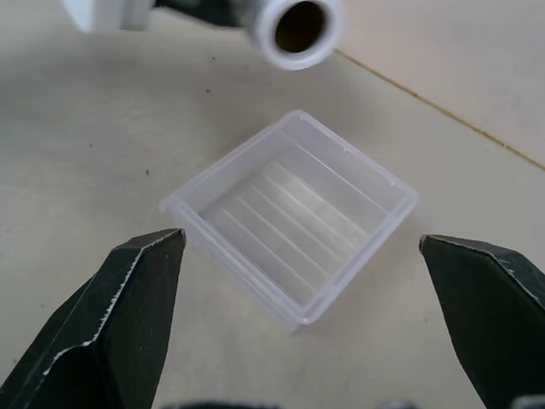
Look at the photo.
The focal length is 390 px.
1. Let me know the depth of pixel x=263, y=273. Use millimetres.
211mm
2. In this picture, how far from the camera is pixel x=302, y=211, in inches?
9.5in
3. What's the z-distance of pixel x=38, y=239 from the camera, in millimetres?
207mm
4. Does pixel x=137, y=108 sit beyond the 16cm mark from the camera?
yes
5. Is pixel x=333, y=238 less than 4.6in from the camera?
no
